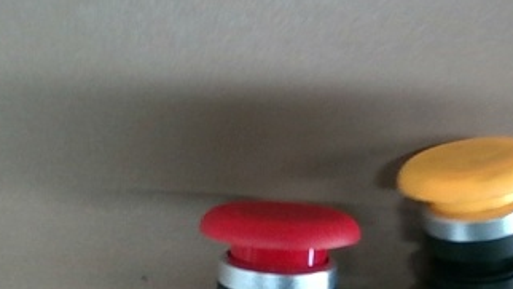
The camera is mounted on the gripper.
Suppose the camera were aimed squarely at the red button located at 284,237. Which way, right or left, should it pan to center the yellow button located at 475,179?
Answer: right
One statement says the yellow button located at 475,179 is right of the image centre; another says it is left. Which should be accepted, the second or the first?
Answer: the first
